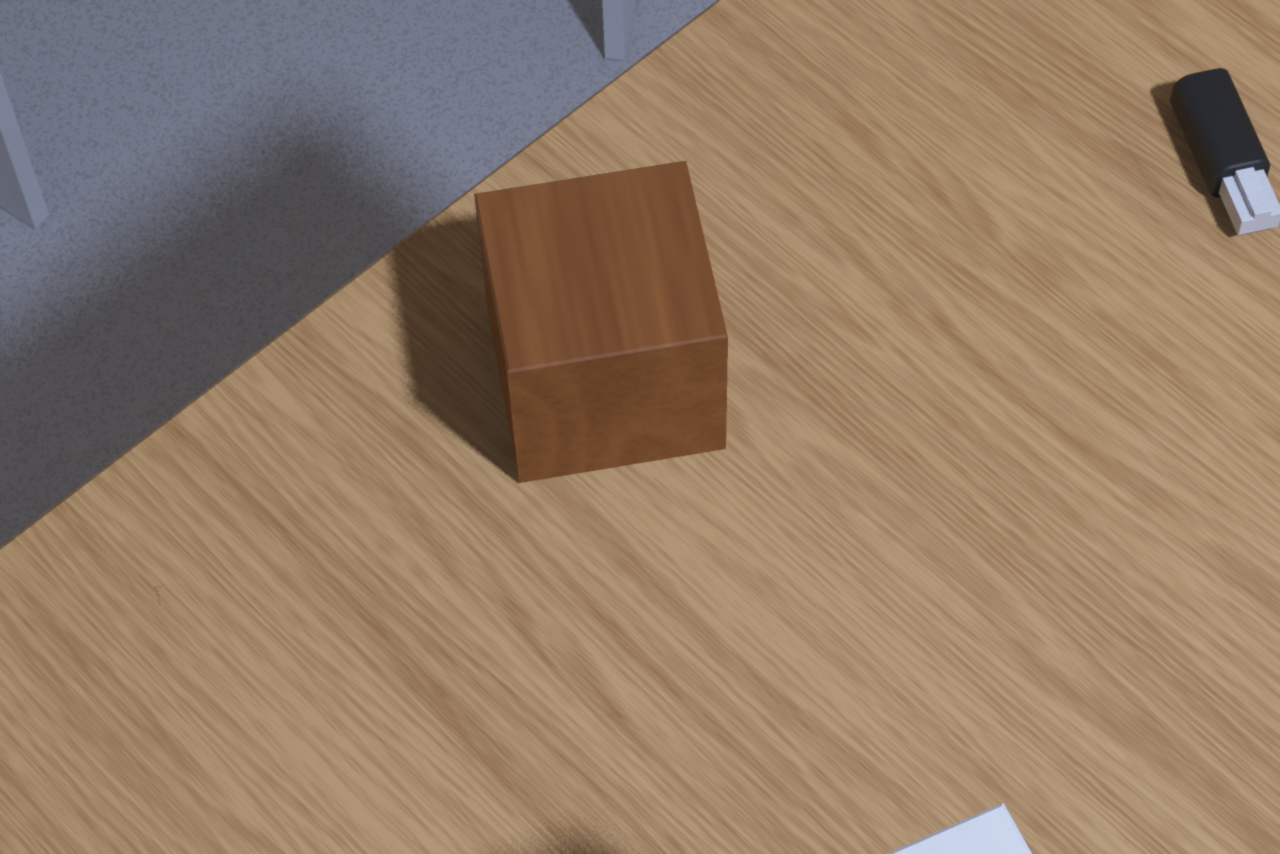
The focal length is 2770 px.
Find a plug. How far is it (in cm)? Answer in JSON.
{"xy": [1226, 148], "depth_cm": 74.9}
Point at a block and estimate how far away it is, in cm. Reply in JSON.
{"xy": [604, 320], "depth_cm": 67.6}
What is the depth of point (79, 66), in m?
1.95
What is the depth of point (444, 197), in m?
1.88
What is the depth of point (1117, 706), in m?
0.68
